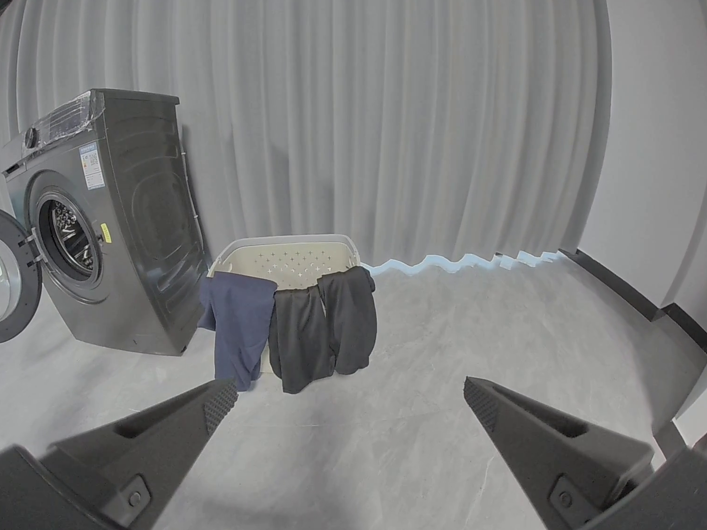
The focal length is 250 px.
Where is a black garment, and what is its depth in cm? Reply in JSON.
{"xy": [345, 291], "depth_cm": 53.3}
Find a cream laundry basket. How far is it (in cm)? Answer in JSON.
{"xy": [295, 261], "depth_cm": 78.9}
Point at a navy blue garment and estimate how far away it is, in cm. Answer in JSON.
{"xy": [238, 303], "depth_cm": 51.7}
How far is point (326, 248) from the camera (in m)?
0.78
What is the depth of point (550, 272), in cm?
120.6
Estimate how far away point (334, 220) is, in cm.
108.2
